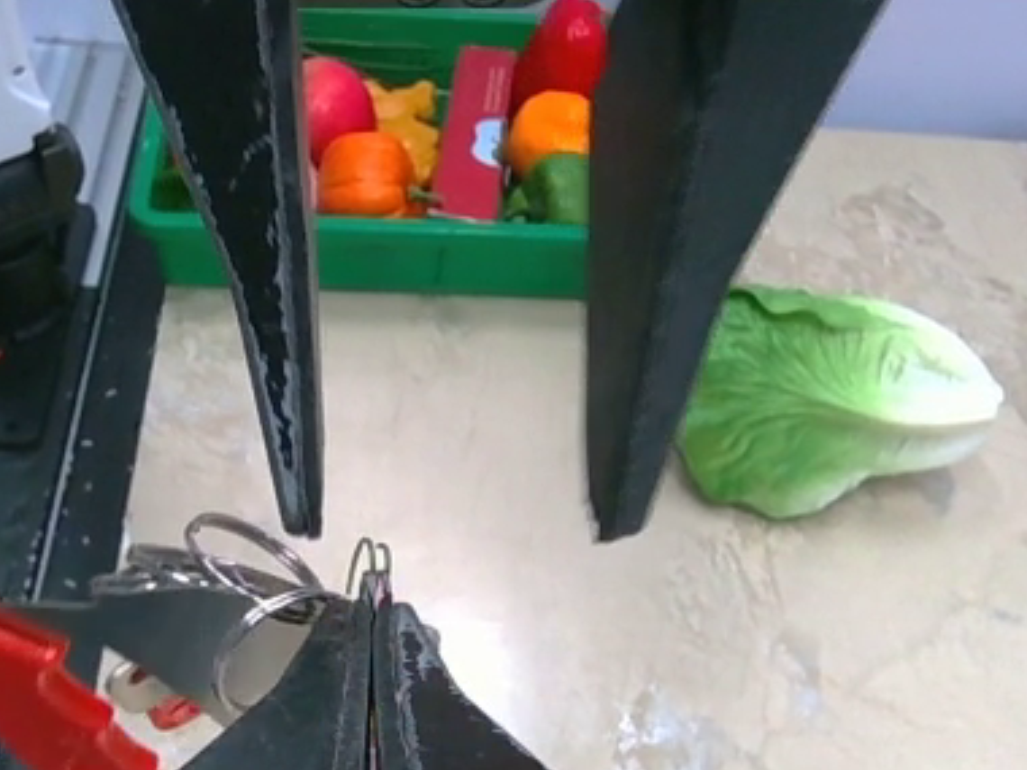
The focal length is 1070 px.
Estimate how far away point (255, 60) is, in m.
0.109
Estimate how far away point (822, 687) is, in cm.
53.0
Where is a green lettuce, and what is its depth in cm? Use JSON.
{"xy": [828, 395], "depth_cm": 54.7}
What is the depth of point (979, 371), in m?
0.561
